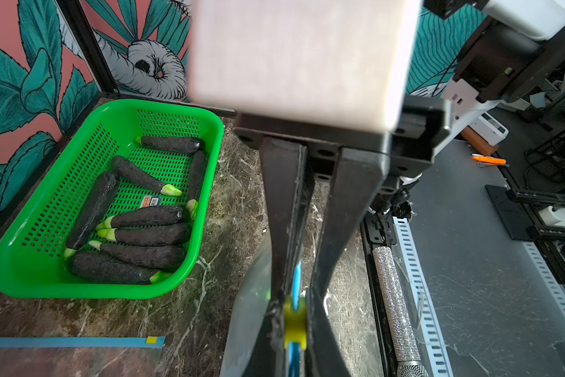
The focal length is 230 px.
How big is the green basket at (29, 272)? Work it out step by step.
Physical span ≈ 38.5 cm
Edges: (86, 297), (127, 99)
Apparent span = √((127 − 86)² + (297 − 99)²) = 202 px
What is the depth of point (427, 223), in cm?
60.6
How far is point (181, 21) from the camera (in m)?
0.58
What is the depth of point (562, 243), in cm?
65.3
